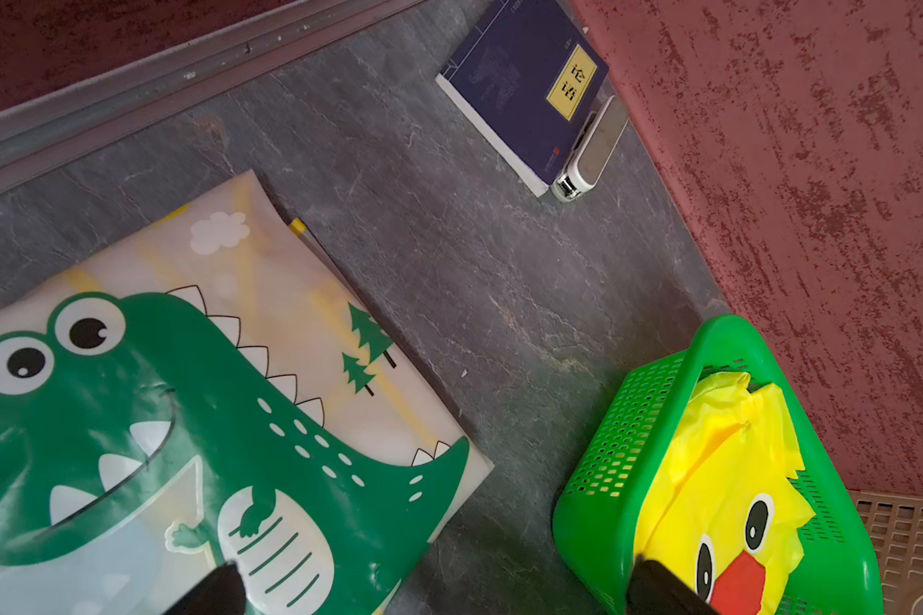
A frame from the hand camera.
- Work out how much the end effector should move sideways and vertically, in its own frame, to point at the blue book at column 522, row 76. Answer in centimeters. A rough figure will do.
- Right by 8 centimeters, then up by 14 centimeters
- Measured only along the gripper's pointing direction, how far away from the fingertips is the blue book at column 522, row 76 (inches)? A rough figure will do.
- Roughly 15 inches
